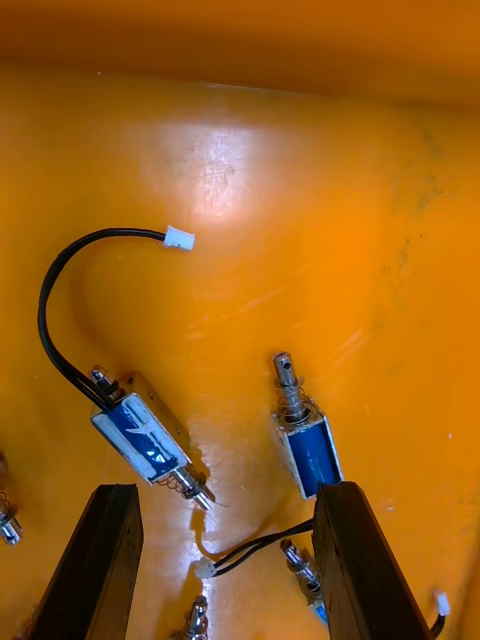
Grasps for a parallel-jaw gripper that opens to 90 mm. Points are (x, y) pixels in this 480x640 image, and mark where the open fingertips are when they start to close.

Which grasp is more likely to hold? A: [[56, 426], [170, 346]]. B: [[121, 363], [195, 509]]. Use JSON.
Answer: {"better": "A", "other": "finger_hits_object"}

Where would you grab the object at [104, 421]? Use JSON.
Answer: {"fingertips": [[78, 441], [183, 372]]}

